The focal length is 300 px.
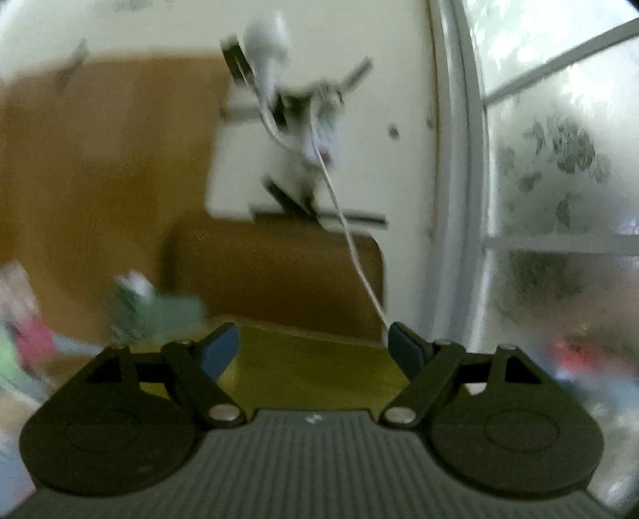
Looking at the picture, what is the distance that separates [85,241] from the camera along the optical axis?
1.275ft

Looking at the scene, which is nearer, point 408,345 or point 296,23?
point 408,345

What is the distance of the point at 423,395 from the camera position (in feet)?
0.21

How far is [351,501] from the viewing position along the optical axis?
0.112ft

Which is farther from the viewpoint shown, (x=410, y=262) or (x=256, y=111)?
(x=410, y=262)

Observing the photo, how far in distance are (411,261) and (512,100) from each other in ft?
1.12

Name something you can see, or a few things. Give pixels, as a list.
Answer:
- frosted window (559,180)

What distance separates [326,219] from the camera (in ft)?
1.52

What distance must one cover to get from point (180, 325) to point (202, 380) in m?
0.33

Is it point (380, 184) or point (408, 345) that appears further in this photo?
point (380, 184)

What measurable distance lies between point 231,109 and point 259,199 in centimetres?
16.3

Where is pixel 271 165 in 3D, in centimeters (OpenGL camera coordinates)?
(-7.1, 14.6, -44.9)

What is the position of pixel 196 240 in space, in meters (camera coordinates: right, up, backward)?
(-0.176, 0.025, -0.411)

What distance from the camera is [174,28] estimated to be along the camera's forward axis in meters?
0.40

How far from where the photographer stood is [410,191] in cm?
49.9

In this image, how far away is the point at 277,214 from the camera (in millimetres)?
451

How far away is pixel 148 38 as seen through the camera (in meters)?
0.39

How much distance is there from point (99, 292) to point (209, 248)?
22.1cm
